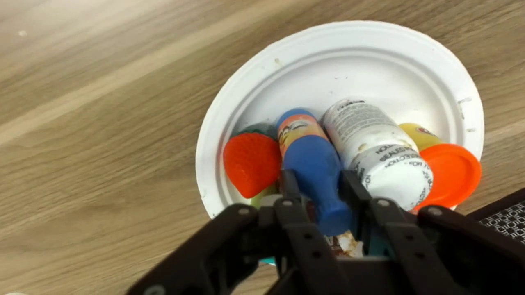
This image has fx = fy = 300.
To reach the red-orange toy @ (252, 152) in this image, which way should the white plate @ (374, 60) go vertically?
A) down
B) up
A) down
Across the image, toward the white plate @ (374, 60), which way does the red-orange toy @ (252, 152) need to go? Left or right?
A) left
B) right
B) right
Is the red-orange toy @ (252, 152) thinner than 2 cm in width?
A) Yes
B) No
B) No
